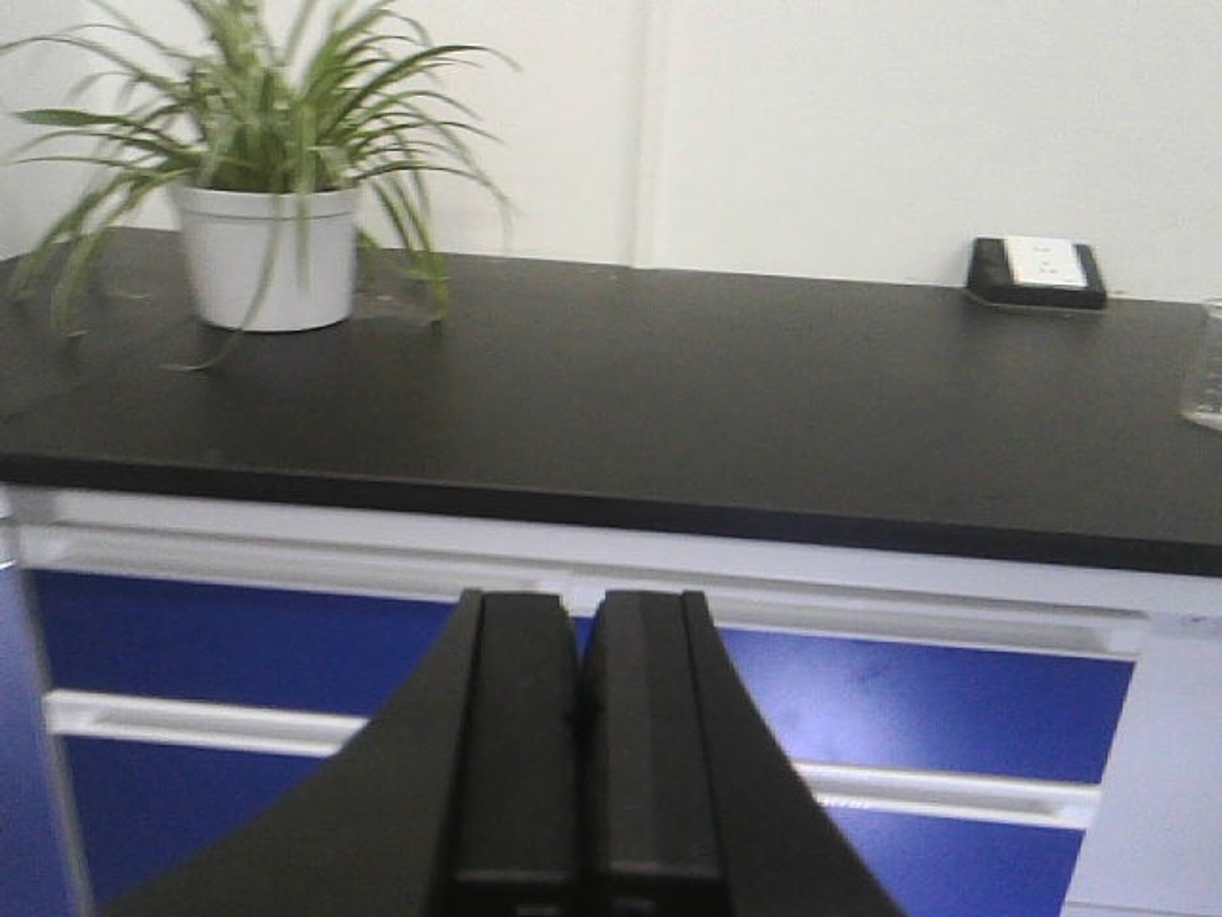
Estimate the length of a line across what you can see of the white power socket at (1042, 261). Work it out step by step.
True size ≈ 8.7 cm
Opposite edges: (1008, 260), (1080, 263)
Apparent size = √((1080 - 1008)² + (263 - 260)²) = 72 px
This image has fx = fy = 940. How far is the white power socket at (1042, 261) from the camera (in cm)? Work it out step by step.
Distance = focal length × true size / apparent size = 940 × 8.7 / 72 = 113.6 cm
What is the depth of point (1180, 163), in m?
1.181
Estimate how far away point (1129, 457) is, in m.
0.696
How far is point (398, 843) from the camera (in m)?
0.070
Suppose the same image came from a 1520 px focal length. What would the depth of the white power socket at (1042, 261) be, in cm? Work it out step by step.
Distance = focal length × true size / apparent size = 1520 × 8.7 / 72 = 183.7 cm
